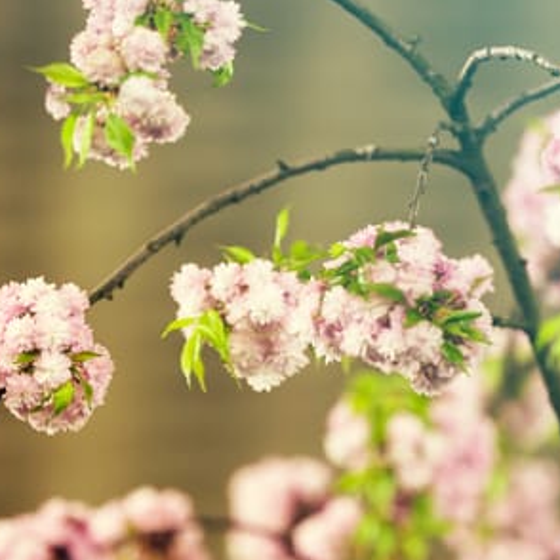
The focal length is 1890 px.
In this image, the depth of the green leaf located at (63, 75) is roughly 85.1 centimetres.
